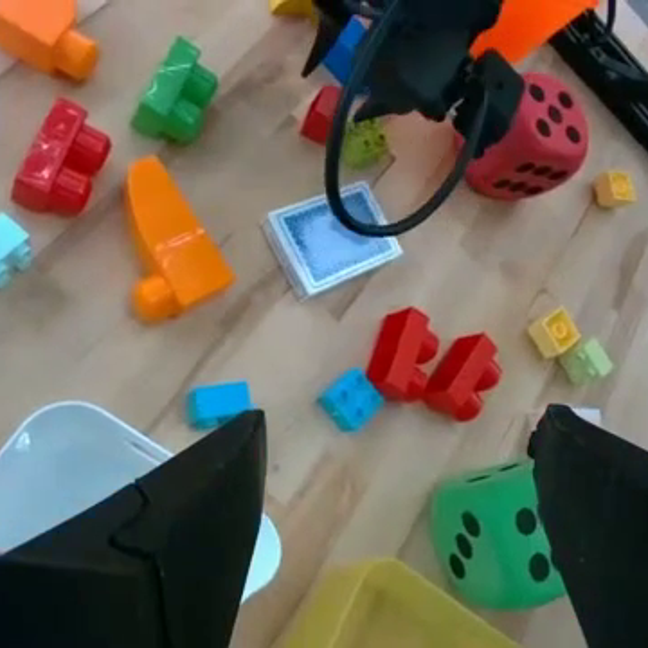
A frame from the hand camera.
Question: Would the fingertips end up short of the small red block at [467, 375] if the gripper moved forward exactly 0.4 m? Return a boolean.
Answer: False

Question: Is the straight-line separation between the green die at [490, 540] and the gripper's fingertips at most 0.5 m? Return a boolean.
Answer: True

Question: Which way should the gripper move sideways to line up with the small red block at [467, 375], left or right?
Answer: Right.

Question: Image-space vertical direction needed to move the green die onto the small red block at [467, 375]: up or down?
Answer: Up.

